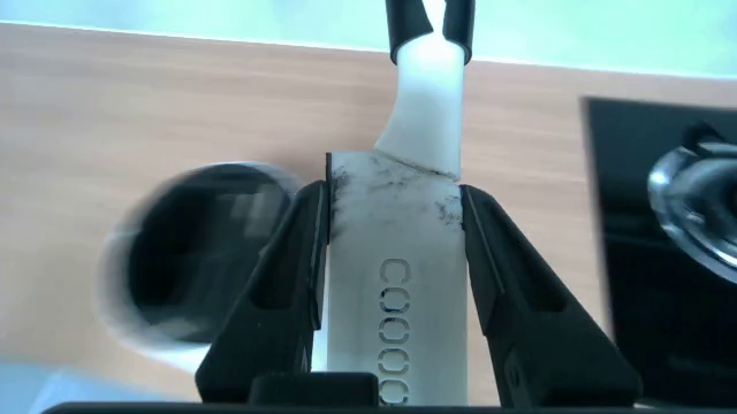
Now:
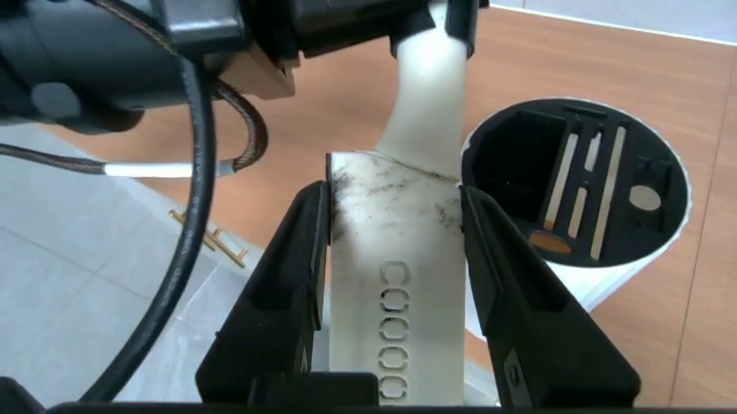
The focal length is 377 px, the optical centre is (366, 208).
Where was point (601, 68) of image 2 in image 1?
[373, 96]
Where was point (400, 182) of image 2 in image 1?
moved
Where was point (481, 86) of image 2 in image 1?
[267, 129]
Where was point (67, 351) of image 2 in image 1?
out of view
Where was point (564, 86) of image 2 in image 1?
[342, 118]
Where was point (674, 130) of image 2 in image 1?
hidden
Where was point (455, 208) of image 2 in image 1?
moved
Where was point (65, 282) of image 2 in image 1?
out of view
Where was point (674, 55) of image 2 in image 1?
hidden
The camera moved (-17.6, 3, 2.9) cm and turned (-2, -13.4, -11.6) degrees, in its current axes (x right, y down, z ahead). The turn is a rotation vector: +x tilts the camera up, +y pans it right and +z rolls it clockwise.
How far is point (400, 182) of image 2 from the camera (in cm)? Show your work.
Same point in image 1: it moved, so can't triangulate
Depth ≈ 13.3 cm
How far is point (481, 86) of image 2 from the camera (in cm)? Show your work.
Same point in image 1: (267, 129)
Lens distortion: small
Corrected for the turn = (267, 129) rotated by (2, 13.4, 11.6) degrees = (375, 108)
Shift in x = 375 − 481 = -106 px
Pixels from centre = 375 − 366 = 9 px
Depth = (focal length × move right − pixels from centre × move ahead) ÷ shift = (377 × (-17.6) − 9 × 2.9) ÷ (-106) = (-6635.2 − 26.1) ÷ (-106) = -6661.3 ÷ (-106) = 62.8 cm
